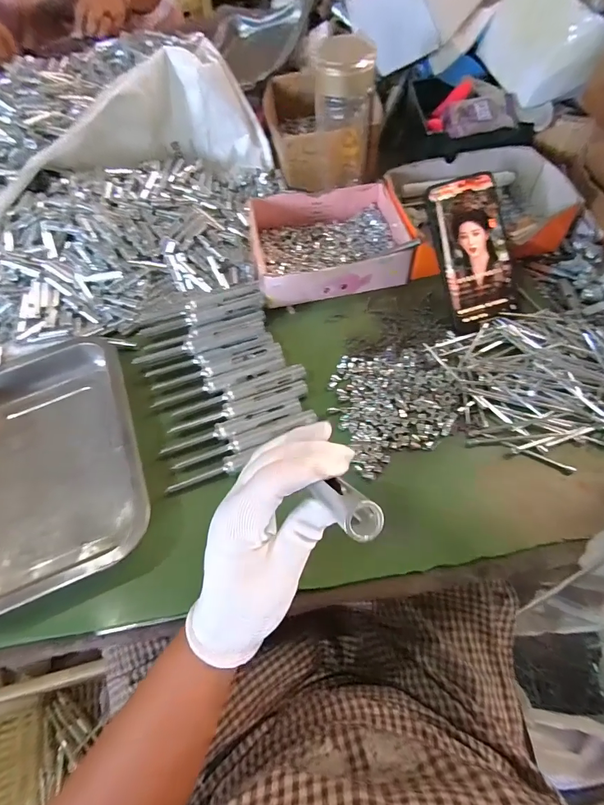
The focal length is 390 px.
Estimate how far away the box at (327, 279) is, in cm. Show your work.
Opposite edges: (254, 262), (411, 233)
Physical size across the line of sight: about 19.9 cm
Size in pixels = sqrt((411 - 254)^2 + (262 - 233)^2) = 160 px
Distance = focal length * physical size / size in pixels = 390 * 19.9 / 160 = 48.5 cm
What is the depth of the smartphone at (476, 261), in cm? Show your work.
Opposite edges: (455, 178), (486, 321)
Physical size across the line of sight: about 16.0 cm
Size in pixels = sqrt((486 - 455)^2 + (321 - 178)^2) = 146 px
Distance = focal length * physical size / size in pixels = 390 * 16.0 / 146 = 42.7 cm
